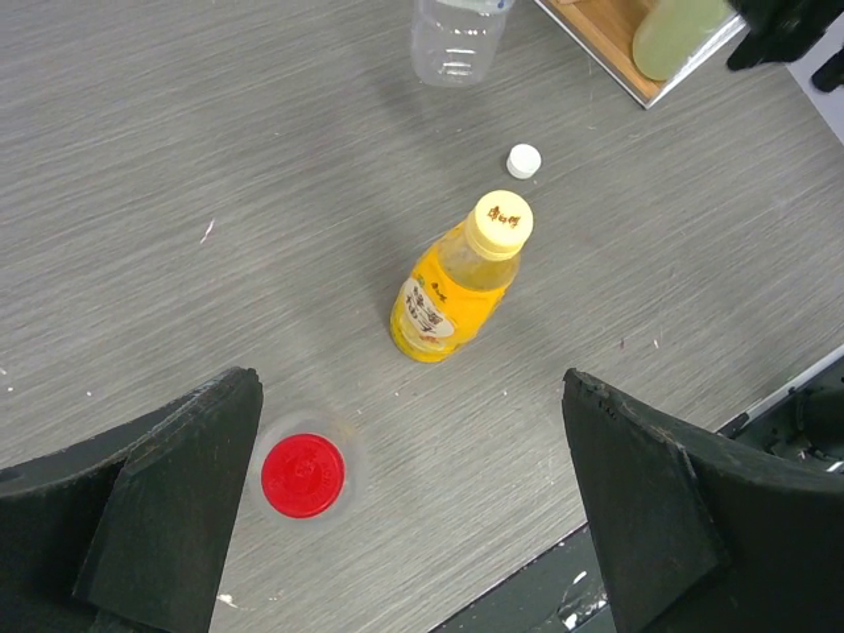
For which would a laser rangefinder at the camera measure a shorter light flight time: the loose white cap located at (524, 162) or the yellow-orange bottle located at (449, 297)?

The yellow-orange bottle.

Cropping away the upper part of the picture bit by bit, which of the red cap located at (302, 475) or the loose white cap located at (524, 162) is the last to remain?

The red cap.

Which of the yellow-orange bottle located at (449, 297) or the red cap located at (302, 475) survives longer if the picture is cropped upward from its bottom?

The yellow-orange bottle.

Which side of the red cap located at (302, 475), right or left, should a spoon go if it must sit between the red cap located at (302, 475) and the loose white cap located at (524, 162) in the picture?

Right.

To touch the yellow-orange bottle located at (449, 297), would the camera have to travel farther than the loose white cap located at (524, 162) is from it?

No.

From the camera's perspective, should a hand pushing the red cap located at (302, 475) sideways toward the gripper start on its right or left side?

Left.

